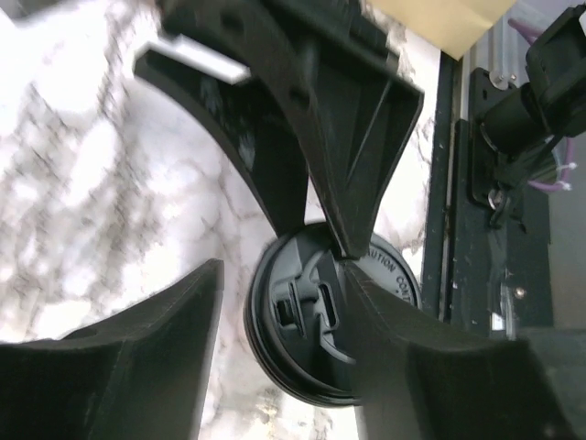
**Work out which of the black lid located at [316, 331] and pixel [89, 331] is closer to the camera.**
pixel [89, 331]

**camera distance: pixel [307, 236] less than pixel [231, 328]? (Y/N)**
Y

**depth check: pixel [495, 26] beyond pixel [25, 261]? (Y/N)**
Y

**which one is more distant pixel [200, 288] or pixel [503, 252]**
pixel [503, 252]

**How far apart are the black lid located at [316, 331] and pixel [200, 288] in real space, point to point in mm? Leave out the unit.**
57

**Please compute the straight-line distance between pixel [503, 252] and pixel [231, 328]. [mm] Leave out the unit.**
291

